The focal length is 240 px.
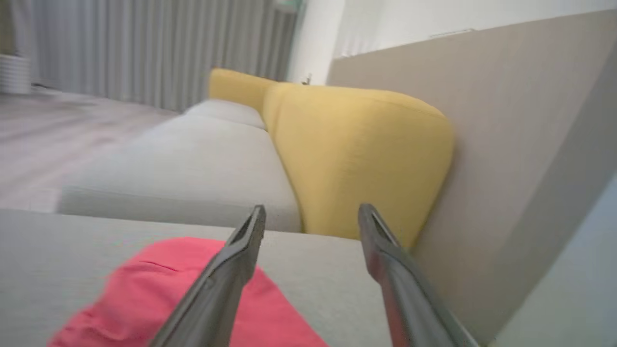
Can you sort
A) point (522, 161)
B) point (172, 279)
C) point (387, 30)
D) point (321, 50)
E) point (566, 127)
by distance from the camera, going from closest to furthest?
point (172, 279) < point (566, 127) < point (522, 161) < point (387, 30) < point (321, 50)

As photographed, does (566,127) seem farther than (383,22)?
No

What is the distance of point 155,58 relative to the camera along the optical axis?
9.467 feet

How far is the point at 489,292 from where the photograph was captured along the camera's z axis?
0.558 metres

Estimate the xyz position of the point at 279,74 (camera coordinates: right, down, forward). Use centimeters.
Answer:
(-41.5, -165.4, 331.9)

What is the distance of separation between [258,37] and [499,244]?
3.523m

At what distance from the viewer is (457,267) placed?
0.584 meters

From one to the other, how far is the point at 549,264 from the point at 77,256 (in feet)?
3.102

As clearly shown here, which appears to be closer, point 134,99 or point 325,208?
point 325,208

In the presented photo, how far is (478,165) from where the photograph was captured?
0.566 metres

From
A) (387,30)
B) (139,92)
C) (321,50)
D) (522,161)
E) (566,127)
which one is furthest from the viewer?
(139,92)

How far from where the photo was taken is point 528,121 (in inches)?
18.59

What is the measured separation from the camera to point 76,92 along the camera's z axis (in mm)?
2790

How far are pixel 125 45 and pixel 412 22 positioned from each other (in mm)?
3251

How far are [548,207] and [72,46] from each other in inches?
168.37

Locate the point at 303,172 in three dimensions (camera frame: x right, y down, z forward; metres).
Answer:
(-0.019, -0.067, 0.794)

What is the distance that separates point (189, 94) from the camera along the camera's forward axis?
313.7 centimetres

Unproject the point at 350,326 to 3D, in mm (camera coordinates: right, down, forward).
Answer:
(50, 164, 290)

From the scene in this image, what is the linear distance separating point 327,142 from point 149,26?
341.2 cm

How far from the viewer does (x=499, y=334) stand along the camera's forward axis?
677mm

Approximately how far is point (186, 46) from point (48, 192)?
2.709m

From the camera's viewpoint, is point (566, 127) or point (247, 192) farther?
point (247, 192)

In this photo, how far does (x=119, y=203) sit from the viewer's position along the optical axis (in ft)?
1.686
